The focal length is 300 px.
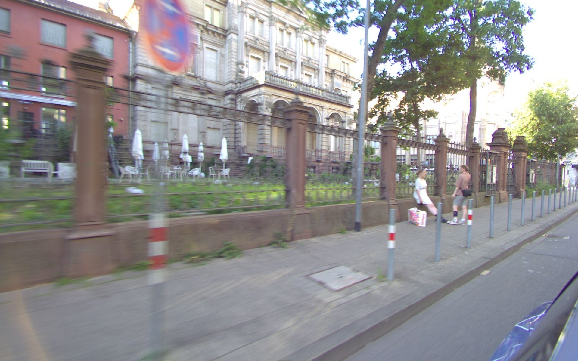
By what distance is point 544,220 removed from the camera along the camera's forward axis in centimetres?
971

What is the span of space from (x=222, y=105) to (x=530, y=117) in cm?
3022

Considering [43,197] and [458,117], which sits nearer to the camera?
[43,197]

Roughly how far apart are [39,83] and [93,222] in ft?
6.20

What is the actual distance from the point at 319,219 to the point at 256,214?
152cm

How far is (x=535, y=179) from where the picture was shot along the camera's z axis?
19189mm

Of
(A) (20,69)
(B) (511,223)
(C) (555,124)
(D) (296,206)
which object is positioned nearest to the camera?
(A) (20,69)

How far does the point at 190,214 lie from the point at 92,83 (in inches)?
88.3

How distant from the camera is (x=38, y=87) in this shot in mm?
3267

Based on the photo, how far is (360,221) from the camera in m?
6.63

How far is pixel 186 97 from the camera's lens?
436cm

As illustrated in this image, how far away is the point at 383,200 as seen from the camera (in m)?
7.75

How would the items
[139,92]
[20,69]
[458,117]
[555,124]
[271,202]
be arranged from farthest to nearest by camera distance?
[458,117] → [555,124] → [271,202] → [139,92] → [20,69]

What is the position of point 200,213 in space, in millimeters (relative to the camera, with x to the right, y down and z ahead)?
(-1473, 608, 5169)

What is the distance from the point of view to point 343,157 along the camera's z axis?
6.84 metres

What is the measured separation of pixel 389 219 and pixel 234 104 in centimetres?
500

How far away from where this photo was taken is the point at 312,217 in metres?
5.97

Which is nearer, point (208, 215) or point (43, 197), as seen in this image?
point (43, 197)

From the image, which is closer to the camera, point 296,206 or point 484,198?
point 296,206

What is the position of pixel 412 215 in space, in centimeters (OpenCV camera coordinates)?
(344, 100, 808)

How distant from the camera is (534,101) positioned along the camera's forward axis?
24.5 meters

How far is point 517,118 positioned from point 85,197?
115ft

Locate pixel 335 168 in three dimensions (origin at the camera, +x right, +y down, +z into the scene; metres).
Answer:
(1.12, -0.19, 6.64)
